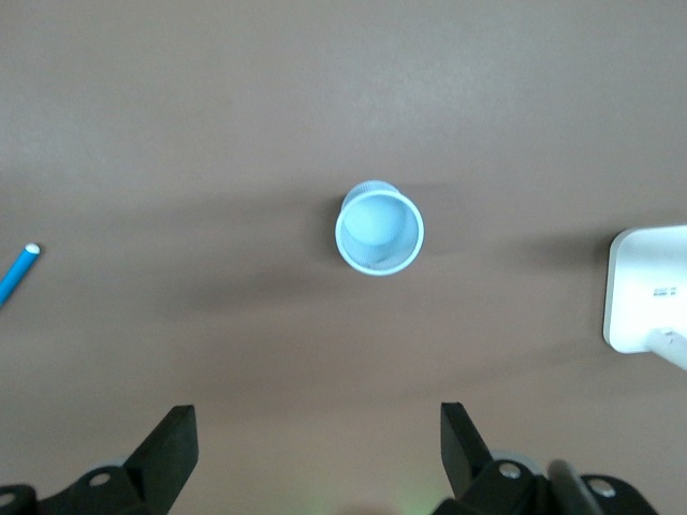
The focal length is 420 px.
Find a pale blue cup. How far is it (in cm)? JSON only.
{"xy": [380, 227], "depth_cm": 51.4}
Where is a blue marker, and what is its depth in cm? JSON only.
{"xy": [15, 274], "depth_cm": 52.6}
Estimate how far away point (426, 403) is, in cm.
59.0
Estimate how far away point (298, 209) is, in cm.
51.5
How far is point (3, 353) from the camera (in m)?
0.570
